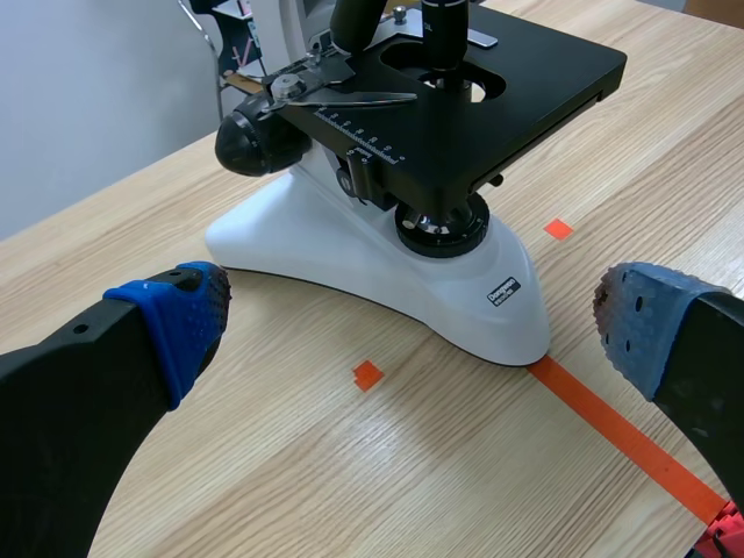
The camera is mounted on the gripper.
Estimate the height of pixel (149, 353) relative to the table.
23.6 cm
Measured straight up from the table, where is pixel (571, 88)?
18.4 cm
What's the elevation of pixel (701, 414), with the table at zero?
22.0 cm
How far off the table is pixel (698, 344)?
23.0 cm
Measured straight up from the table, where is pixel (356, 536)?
0.0 cm
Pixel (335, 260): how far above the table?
4.7 cm
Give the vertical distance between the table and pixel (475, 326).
4.5 cm
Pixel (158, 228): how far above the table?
0.0 cm
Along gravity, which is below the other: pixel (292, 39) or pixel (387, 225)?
pixel (387, 225)
